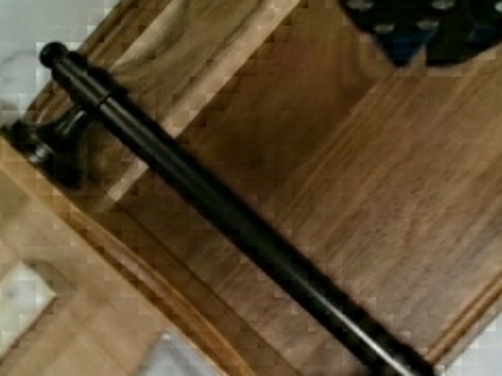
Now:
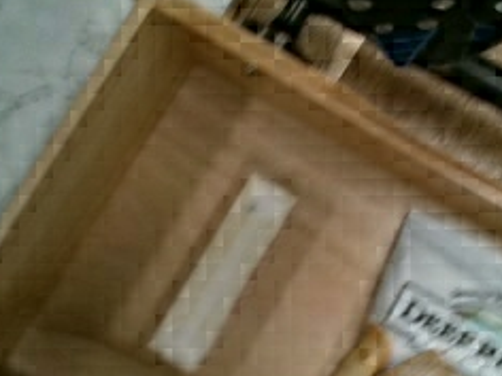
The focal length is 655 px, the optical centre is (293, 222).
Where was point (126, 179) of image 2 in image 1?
out of view
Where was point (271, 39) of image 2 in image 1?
[31, 149]
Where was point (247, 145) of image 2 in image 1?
[37, 220]
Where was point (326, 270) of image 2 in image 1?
[87, 360]
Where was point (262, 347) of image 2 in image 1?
out of view
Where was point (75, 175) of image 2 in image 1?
out of view
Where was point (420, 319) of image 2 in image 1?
out of view
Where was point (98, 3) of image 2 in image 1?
out of view
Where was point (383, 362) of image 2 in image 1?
out of view
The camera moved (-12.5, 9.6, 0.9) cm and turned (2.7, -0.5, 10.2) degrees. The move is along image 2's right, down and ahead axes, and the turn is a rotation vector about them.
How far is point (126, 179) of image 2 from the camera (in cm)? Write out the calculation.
In image 1: out of view, so can't triangulate
Depth by eye ≈ 41.4 cm
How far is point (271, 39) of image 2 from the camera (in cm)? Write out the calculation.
In image 1: (31, 149)
Lens distortion: small
With the camera's turn undone = (31, 149) rotated by (-2.7, 0.5, -10.2) degrees = (32, 227)
Parallax in x = 32 − 271 = -239 px
Pixels from centre = 32 − 293 = -261 px
Depth = (focal length × move right − pixels from centre × move ahead) / parallax = (655 × (-12.5) − (-261) × 0.9) / (-239) = (-8187.5 − (-234.9)) / (-239) = -7952.6 / (-239) = 33.3 cm
